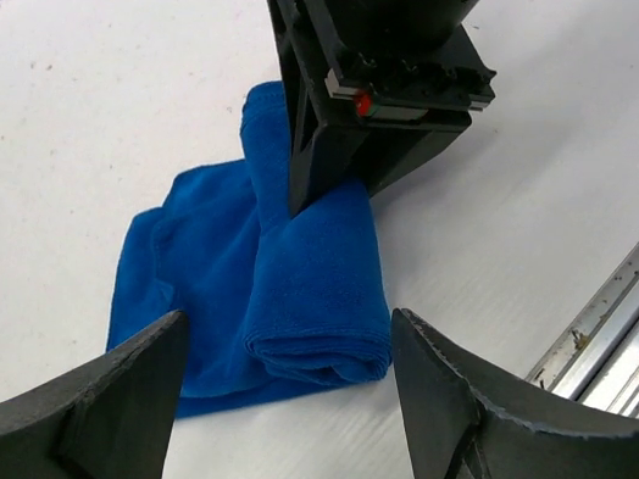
Say how far the spot at (88, 194) is from the spot at (81, 423). Answer in inches. 12.3 in.
Distance from camera: which is greater, the spot at (81, 423) or the spot at (512, 198)? The spot at (512, 198).
Need depth of the spot at (510, 223) from the camera. Answer in inches. 9.9 in.
When you look at this photo, can you tell me which of the two, the spot at (574, 227) or the spot at (482, 460), is positioned farther away from the camera that took it? The spot at (574, 227).
how far away is the spot at (88, 194) from the camera in this shot
Answer in inches. 13.9 in.
